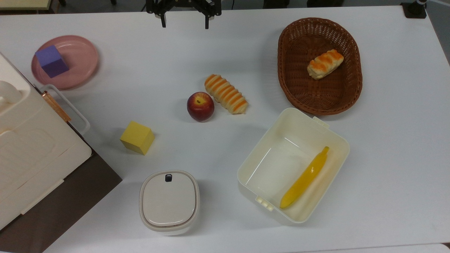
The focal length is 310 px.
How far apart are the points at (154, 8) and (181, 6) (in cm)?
5.5
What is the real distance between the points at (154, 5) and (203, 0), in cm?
10.1
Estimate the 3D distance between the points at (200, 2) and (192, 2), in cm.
3.5
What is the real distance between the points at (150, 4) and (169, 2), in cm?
4.1
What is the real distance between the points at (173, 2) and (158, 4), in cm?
5.3
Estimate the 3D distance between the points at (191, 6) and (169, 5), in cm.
4.2
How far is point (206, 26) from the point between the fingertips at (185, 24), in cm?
4.9
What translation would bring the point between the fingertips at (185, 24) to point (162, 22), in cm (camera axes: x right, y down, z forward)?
-4.5, 0.4, -2.1
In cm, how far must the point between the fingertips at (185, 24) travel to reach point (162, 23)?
5.1
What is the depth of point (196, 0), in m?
0.61
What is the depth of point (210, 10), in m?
0.64
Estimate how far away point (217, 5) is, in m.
0.62
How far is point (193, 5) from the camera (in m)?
0.61
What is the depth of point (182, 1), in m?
0.61
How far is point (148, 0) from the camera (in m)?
0.60
